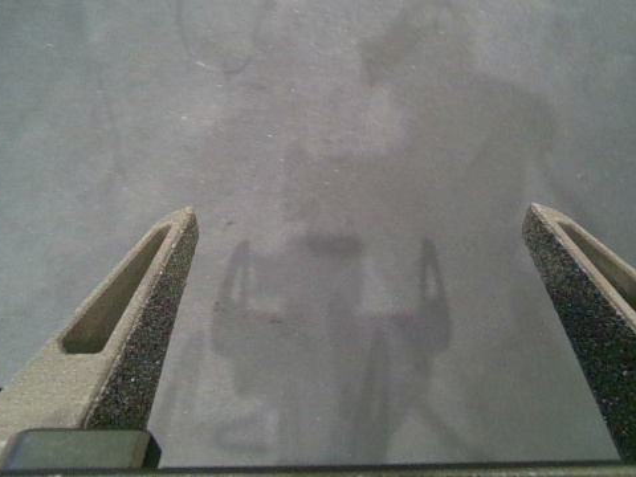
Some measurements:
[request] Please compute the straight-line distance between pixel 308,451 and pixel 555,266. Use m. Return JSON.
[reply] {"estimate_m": 0.185}
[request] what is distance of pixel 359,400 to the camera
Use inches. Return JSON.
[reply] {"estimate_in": 9.4}
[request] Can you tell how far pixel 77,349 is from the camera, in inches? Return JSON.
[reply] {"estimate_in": 3.2}
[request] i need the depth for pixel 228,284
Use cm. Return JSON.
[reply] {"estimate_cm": 23.8}
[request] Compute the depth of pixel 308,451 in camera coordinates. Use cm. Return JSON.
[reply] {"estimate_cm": 23.8}
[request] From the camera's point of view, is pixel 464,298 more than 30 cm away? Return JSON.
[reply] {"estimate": false}
